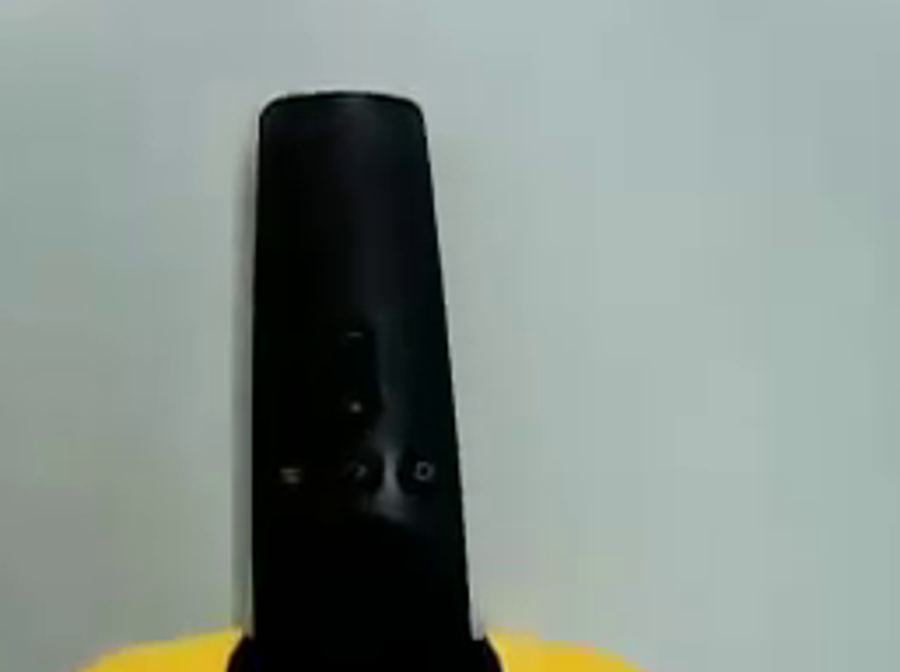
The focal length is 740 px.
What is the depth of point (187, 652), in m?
0.098
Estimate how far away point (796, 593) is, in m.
0.119
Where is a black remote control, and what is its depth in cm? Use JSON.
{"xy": [365, 656], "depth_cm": 10.8}
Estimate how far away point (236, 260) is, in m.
0.161
